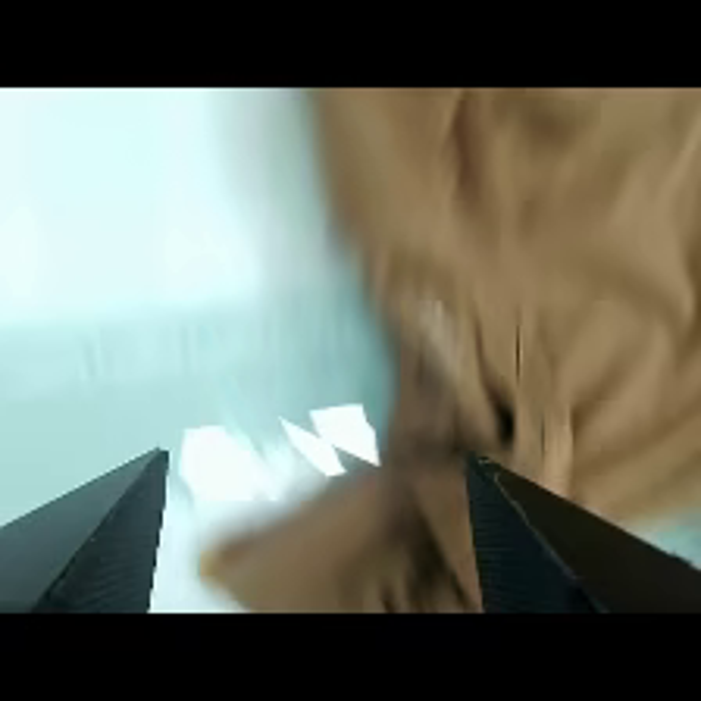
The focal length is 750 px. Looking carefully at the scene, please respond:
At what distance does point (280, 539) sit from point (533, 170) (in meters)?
0.208

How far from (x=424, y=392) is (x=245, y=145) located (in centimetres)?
15.7

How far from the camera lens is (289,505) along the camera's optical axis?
34.7cm

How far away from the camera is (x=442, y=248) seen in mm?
336

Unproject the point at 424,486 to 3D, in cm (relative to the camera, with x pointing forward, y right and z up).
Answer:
(39.5, 5.1, -6.5)

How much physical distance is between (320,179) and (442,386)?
0.434 feet

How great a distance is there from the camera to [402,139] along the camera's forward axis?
0.982ft

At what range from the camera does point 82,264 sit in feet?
0.817

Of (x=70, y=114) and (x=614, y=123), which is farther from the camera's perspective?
(x=614, y=123)

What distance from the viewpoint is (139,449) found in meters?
0.289

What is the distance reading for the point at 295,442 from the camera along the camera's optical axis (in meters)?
0.334

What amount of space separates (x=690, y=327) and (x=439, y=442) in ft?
0.669

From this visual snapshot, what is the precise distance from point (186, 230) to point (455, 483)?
8.53 inches

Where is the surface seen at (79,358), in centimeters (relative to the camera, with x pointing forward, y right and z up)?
(26.2, -8.6, 0.2)

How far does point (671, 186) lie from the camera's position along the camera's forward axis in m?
0.408

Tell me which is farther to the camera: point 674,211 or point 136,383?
point 674,211

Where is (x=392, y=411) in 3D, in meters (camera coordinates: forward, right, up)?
(0.359, 0.032, -0.023)

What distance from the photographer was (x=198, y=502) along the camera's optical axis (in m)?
0.317

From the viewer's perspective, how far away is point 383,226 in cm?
31.3

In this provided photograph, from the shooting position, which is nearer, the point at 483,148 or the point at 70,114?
the point at 70,114

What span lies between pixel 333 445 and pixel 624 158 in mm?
206
